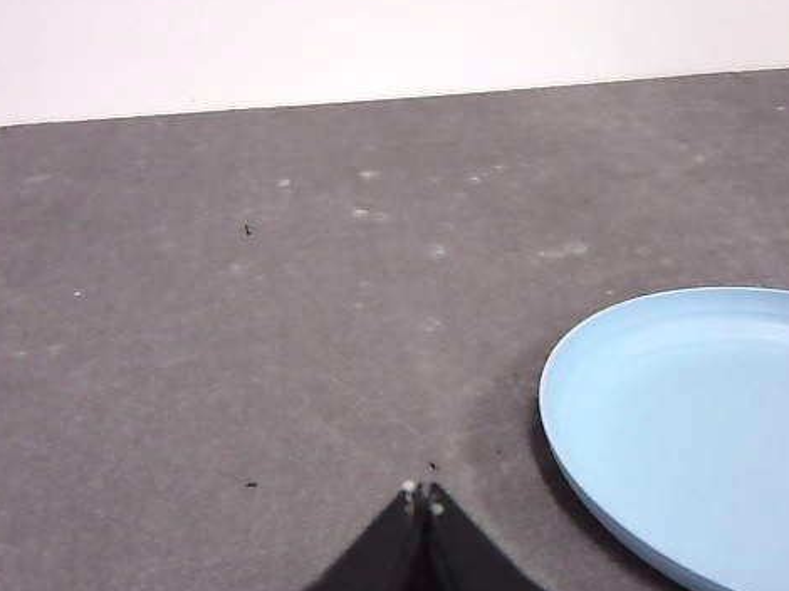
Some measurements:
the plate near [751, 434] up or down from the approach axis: down
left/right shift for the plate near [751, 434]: 13.7 cm right
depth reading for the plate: 31.9 cm
